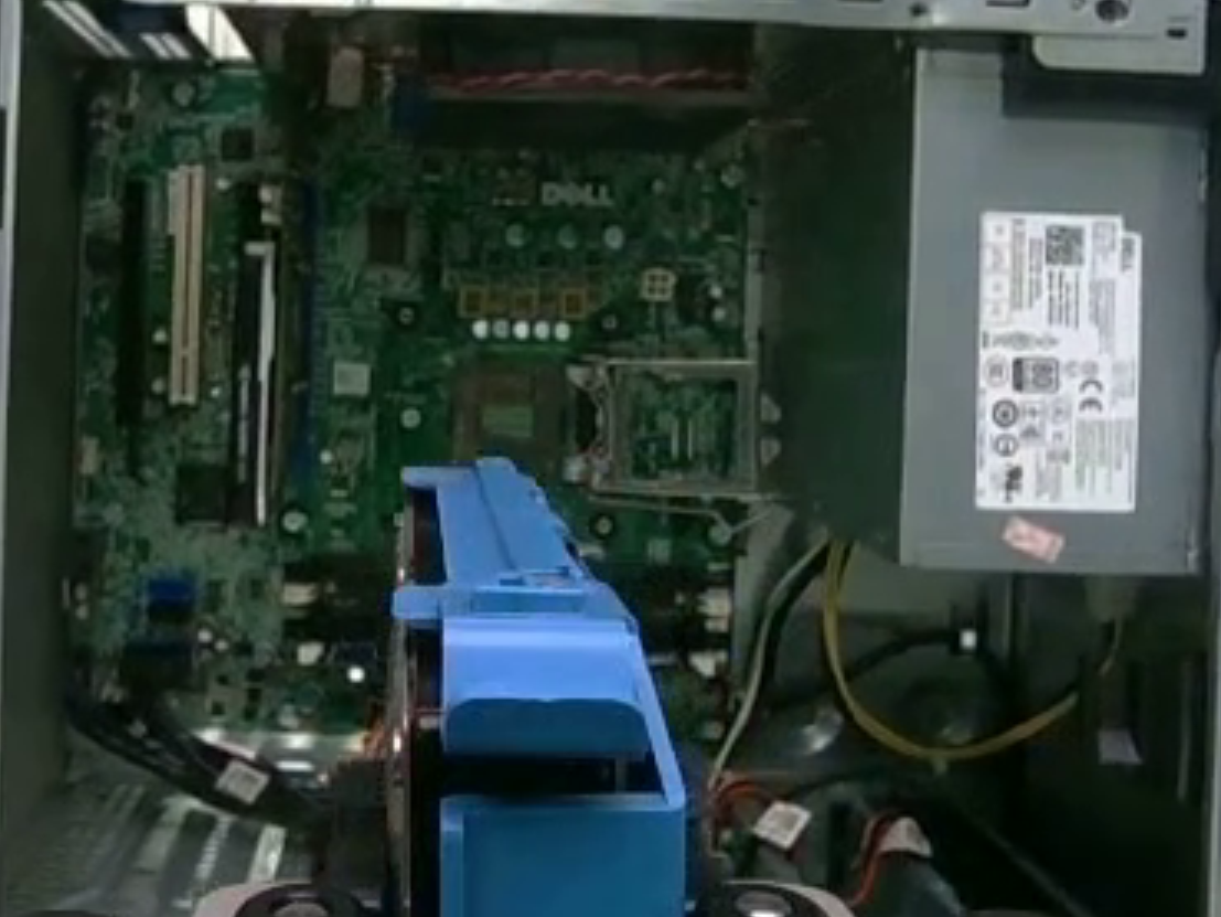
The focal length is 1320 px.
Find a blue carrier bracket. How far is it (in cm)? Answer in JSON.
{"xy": [531, 736], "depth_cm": 11.5}
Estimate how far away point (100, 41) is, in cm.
44.9
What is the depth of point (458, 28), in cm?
33.9
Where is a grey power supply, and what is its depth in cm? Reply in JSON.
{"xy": [1027, 339], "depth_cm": 34.2}
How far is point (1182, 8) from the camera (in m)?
0.329
